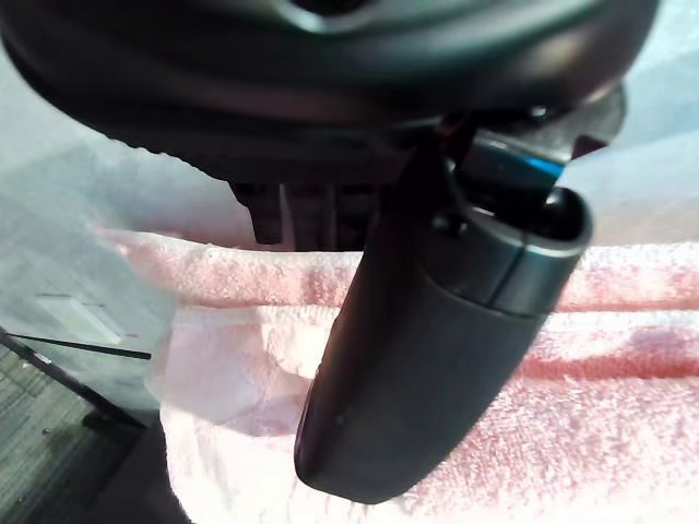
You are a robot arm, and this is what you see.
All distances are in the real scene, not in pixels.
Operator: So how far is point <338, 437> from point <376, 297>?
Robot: I get 0.042 m.
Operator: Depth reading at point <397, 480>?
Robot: About 0.084 m from the camera.
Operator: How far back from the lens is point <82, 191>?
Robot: Its depth is about 0.240 m.
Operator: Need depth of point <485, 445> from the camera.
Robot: Around 0.118 m.
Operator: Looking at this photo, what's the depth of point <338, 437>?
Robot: Roughly 0.082 m from the viewpoint.
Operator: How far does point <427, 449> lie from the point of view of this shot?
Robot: The camera is 0.073 m from point <427, 449>.
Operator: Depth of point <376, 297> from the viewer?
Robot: It's roughly 0.063 m from the lens.
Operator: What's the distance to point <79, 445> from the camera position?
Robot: 0.772 m from the camera.
